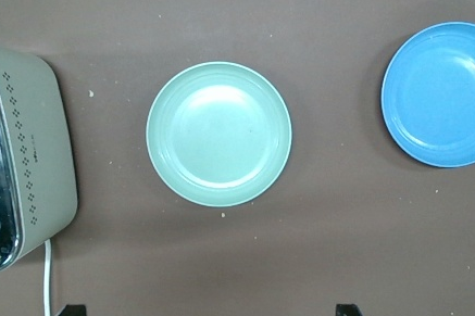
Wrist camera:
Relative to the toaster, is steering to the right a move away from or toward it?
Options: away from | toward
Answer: away from
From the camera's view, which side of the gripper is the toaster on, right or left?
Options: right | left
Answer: left
